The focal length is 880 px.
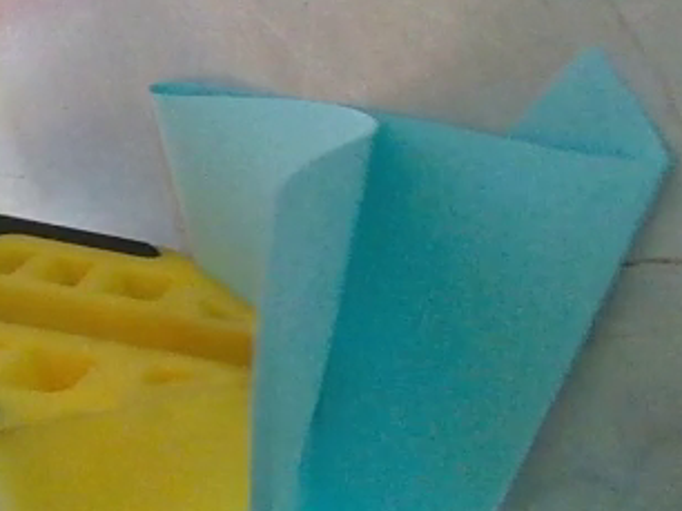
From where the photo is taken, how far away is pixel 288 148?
10.9 centimetres

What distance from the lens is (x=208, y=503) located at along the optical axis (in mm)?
108

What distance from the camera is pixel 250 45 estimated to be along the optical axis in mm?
110

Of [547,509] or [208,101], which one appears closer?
[547,509]

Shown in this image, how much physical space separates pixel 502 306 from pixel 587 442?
0.016 meters

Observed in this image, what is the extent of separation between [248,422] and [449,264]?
0.035 m

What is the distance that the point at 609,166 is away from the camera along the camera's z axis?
0.243 ft

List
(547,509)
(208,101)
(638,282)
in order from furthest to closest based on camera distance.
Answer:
(208,101) → (547,509) → (638,282)

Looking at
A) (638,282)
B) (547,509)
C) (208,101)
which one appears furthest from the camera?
(208,101)

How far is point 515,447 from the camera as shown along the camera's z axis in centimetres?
9.5

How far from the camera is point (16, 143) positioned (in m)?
0.203

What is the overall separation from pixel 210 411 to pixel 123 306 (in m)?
0.025

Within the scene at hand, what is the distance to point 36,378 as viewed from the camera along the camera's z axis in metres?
0.107

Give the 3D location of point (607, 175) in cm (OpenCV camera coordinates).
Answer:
(2.2, -0.7, 7.4)

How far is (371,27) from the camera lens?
91mm

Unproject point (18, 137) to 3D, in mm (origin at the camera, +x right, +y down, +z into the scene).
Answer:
(-75, -28, 200)

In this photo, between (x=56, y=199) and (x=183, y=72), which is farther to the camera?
(x=56, y=199)

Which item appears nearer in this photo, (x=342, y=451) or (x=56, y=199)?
(x=342, y=451)

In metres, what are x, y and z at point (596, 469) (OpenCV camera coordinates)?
(0.025, 0.021, 0.089)

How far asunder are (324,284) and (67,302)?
0.043 m

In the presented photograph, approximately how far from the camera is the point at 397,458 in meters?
0.108
